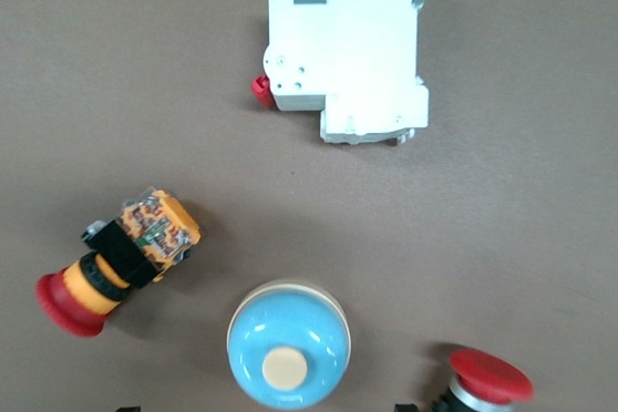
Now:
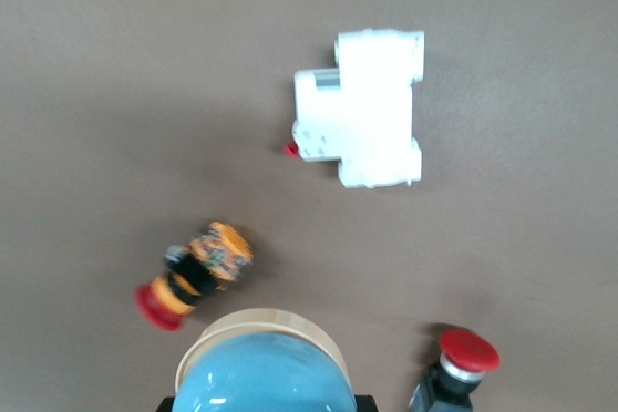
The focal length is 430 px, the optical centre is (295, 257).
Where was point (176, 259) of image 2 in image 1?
[98, 233]
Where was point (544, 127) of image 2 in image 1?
[569, 90]
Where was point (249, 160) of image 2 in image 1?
[207, 116]
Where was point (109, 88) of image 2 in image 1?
[32, 17]
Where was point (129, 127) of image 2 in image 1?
[54, 69]
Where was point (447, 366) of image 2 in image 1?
[462, 395]
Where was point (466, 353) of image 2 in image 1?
[489, 377]
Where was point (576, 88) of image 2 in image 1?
[605, 42]
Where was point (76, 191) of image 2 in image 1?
out of view
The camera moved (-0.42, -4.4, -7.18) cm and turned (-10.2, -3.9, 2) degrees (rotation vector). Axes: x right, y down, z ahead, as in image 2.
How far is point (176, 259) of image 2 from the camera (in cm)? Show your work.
In image 1: (98, 233)
Lens distortion: small
Without the rotation = (98, 233) rotated by (10.2, 3.9, -2) degrees = (126, 163)
Disparity in y = 163 - 259 = -96 px
Pixels from centre = 163 - 257 = -94 px
Depth = (focal length * move down - pixels from centre * move ahead) / disparity = (430 * (-4.4) - (-94) * (-7.18)) / (-96) = (-1892 - 674.92) / (-96) = -2566.92 / (-96) = 26.7 cm
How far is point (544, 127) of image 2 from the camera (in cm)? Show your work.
In image 1: (569, 90)
Lens distortion: small
Without the rotation = (569, 90) rotated by (10.2, 3.9, -2) degrees = (634, -29)
Disparity in y = -29 - 127 = -156 px
Pixels from centre = -29 - 257 = -286 px
Depth = (focal length * move down - pixels from centre * move ahead) / disparity = (430 * (-4.4) - (-286) * (-7.18)) / (-156) = (-1892 - 2053.48) / (-156) = -3945.48 / (-156) = 25.3 cm
